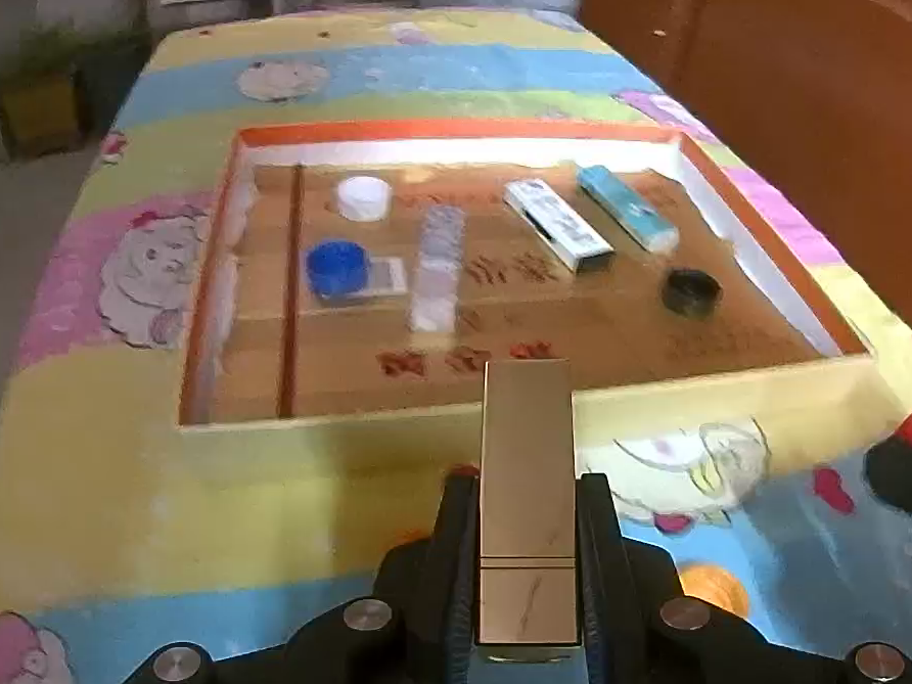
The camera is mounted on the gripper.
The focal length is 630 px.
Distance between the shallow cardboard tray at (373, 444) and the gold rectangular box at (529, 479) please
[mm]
Around 115 mm.
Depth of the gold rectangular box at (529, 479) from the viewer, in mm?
Roughly 116 mm.
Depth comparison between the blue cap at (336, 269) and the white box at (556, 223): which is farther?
The white box is further away.
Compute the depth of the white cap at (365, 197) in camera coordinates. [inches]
Somewhere near 13.3 in.
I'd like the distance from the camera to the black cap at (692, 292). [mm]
That's 316 mm.
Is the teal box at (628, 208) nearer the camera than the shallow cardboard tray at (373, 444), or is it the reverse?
The shallow cardboard tray is the nearer one.
